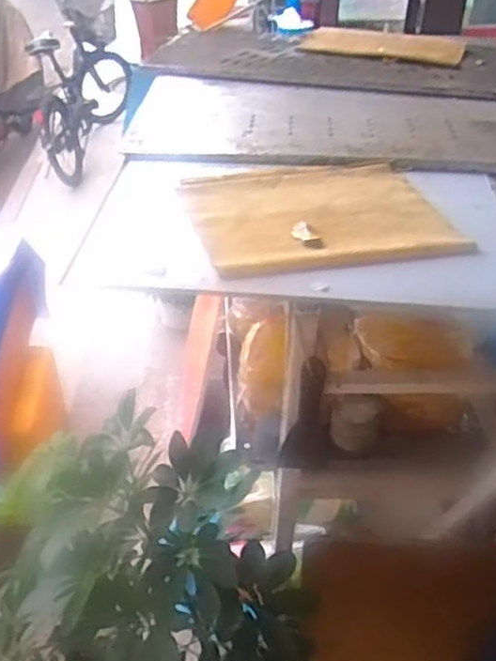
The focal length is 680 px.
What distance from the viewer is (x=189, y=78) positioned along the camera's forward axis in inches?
57.81

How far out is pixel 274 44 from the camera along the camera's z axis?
1.652 m

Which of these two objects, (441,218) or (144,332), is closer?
(441,218)

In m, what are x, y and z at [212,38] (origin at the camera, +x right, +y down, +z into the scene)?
(-0.088, -0.683, 1.706)

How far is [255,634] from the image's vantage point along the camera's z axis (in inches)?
32.40

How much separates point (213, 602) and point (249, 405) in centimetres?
41.2

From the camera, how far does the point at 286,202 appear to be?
40.41 inches

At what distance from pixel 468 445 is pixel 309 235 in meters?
0.508

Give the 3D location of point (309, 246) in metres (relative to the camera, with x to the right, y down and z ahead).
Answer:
(0.079, -0.108, 0.925)

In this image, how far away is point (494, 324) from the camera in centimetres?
111.2

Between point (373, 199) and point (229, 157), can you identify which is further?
point (229, 157)

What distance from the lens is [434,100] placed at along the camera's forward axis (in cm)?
139.5

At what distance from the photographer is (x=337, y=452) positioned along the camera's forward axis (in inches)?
43.85

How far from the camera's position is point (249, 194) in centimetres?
104.8

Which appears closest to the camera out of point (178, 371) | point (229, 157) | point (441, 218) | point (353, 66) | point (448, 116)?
point (441, 218)

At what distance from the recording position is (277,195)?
104.8 cm

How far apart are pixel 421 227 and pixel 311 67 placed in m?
0.703

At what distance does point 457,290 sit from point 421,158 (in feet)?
1.199

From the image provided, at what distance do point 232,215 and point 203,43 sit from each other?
842 millimetres

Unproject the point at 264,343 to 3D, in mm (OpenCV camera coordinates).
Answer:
(26, 23, 1160)

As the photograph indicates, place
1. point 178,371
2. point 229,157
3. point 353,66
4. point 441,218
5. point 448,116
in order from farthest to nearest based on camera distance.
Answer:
point 178,371
point 353,66
point 448,116
point 229,157
point 441,218

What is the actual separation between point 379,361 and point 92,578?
23.20 inches

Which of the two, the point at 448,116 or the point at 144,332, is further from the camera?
the point at 144,332
